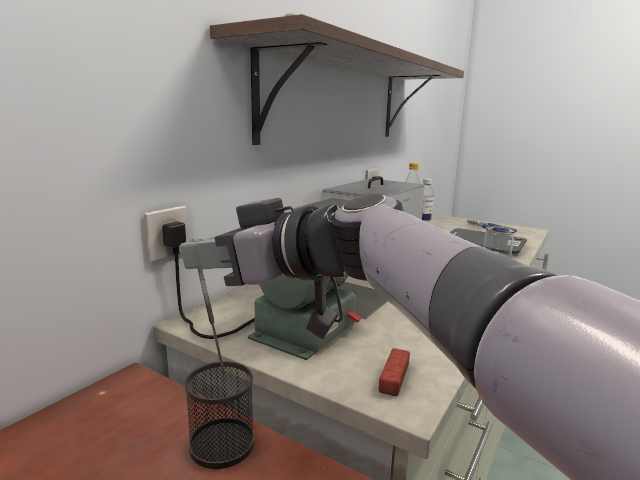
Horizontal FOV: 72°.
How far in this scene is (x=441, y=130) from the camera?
1928 mm

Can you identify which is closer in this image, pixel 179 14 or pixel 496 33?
pixel 179 14

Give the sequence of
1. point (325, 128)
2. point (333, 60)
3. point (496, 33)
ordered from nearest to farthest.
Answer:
point (333, 60) < point (325, 128) < point (496, 33)

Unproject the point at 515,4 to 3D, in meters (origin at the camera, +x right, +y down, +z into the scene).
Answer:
(0.865, -1.042, 1.936)

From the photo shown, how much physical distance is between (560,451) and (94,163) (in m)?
0.661

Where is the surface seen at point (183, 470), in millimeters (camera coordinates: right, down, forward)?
(-163, 276, 523)

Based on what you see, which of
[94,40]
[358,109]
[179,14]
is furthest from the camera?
[358,109]

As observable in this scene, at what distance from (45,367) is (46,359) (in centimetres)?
1.2

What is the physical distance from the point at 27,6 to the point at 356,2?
850 mm

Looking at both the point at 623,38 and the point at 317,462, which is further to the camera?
the point at 623,38

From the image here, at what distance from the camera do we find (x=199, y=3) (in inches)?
29.27

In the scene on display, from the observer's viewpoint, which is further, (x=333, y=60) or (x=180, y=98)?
(x=333, y=60)

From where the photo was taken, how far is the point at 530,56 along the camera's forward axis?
6.391ft

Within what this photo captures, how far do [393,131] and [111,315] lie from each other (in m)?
1.107

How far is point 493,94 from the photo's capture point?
2.062 metres

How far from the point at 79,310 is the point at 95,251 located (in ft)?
0.298

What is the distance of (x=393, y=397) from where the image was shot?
588 mm

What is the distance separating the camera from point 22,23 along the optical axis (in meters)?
0.532

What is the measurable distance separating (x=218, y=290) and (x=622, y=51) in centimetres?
188.9

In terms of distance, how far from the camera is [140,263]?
73.0cm

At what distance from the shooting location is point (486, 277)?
20.6cm

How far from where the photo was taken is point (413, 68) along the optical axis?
115.7 cm

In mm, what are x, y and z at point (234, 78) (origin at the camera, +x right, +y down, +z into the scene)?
(-164, -310, 840)
